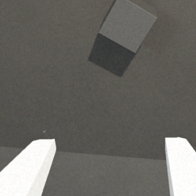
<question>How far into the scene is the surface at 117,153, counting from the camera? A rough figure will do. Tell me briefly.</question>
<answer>Close to 29 centimeters.</answer>
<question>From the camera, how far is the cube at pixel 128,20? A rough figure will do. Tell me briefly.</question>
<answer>About 20 centimeters.</answer>
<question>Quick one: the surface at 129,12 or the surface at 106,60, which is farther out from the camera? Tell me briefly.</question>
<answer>The surface at 106,60, I'd say.</answer>
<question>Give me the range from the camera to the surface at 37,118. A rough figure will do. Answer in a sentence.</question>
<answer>I'd estimate 28 centimeters.</answer>
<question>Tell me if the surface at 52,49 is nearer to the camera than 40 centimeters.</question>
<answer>yes</answer>
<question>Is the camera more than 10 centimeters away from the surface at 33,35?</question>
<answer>yes</answer>
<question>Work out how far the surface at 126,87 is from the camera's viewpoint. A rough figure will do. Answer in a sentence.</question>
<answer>The depth is 26 centimeters.</answer>
